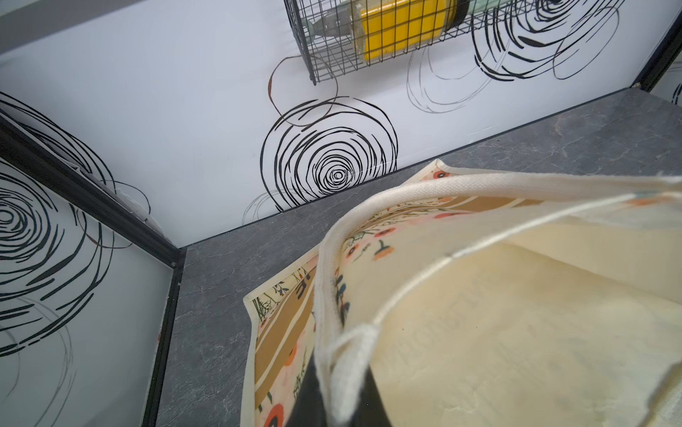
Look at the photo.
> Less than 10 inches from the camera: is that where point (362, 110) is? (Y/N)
N
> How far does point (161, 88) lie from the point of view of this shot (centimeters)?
37.3 centimeters or so.
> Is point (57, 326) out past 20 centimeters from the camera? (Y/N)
Y
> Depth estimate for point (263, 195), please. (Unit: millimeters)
About 549 millimeters from the camera.
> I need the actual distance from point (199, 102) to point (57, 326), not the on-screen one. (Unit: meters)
0.369 meters
